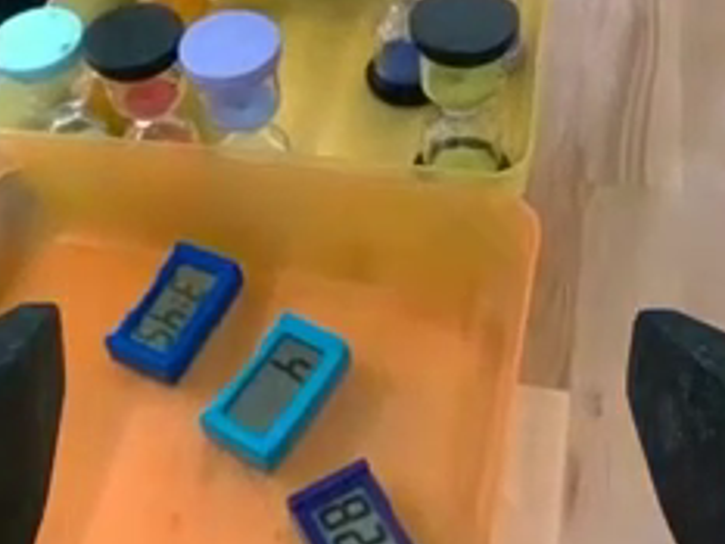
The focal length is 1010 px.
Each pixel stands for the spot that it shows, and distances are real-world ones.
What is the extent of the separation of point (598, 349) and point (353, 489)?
0.408ft

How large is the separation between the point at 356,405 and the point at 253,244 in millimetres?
93

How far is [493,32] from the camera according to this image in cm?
41.8

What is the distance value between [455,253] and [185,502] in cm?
15.3

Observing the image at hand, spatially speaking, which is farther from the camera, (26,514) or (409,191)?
(409,191)

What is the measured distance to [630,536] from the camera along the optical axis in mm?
390

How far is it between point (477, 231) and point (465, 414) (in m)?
0.076

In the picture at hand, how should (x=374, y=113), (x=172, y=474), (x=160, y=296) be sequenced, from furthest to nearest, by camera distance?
(x=374, y=113)
(x=160, y=296)
(x=172, y=474)

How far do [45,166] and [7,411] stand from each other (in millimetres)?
397

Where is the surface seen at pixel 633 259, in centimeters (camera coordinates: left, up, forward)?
(-12.1, 0.6, 46.8)

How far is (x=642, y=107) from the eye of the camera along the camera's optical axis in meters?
0.527

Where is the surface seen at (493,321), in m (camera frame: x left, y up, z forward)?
(-0.056, -0.021, 0.449)

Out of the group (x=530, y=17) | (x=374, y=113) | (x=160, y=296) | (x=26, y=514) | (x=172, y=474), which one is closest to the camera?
(x=26, y=514)

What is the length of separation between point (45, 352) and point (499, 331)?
0.362 m

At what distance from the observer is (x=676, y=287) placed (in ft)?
1.500

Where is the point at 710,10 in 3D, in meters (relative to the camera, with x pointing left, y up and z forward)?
(-0.193, 0.147, 0.571)

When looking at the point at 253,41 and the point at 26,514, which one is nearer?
the point at 26,514

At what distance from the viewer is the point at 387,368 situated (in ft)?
1.440

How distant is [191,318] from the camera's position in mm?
442

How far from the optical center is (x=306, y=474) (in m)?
0.411

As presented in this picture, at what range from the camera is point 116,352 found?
0.438 meters

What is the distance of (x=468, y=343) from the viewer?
1.460 feet

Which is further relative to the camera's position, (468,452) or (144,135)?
(144,135)
